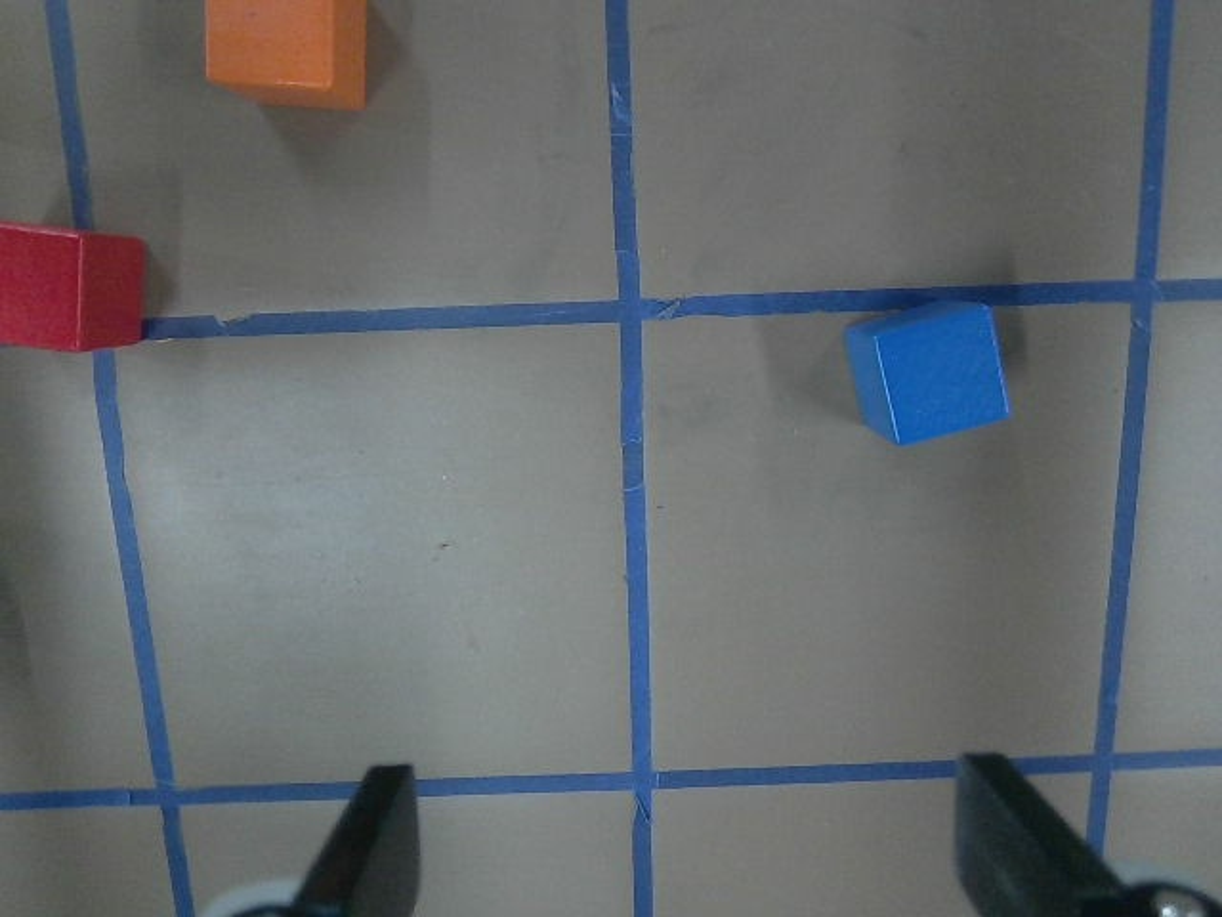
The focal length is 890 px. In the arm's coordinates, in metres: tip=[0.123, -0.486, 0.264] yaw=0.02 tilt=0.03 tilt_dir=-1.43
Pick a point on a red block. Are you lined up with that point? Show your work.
Red block: pixel (69, 281)
Spot straight below the gripper: (639, 502)
Gap right in the image ≈ -0.230 m
Gap up in the image ≈ 0.106 m
Image right, in the arm's axes = (cos(yaw), sin(yaw)) = (cos(0.02), sin(0.02)) = (1.000, 0.020)
Image up, in the arm's axes = (-sin(yaw), cos(yaw)) = (-0.020, 1.000)
Move = gap right · image right + gap up · image up = -0.230 · (1.000, 0.020) + 0.106 · (-0.020, 1.000) = (-0.232, 0.101) m
New position = tip + move = (0.123, -0.486) + (-0.232, 0.101) = (-0.109, -0.385) m
Distance to move = √((-0.232)² + 0.101²) = 0.253 m
Lined up (within 0.02 m)? 0.253 ≥ 0.02, so no
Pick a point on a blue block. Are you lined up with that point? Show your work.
Blue block: pixel (927, 362)
Spot straight below the gripper: (639, 502)
Gap right in the image ≈ 0.118 m
Gap up in the image ≈ 0.066 m
Image right, in the arm's axes = (cos(yaw), sin(yaw)) = (cos(0.02), sin(0.02)) = (1.000, 0.020)
Image up, in the arm's axes = (-sin(yaw), cos(yaw)) = (-0.020, 1.000)
Move = gap right · image right + gap up · image up = 0.118 · (1.000, 0.020) + 0.066 · (-0.020, 1.000) = (0.117, 0.068) m
New position = tip + move = (0.123, -0.486) + (0.117, 0.068) = (0.240, -0.418) m
Distance to move = √(0.117² + 0.068²) = 0.135 m
Lined up (within 0.02 m)? 0.135 ≥ 0.02, so no
